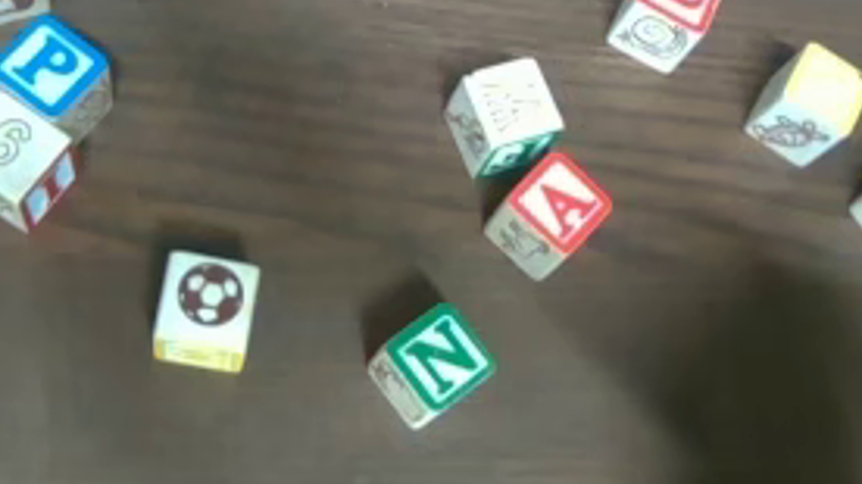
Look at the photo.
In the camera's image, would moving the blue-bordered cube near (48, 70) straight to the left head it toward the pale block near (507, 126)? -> no
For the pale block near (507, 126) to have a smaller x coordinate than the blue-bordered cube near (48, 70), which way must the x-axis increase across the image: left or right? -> left
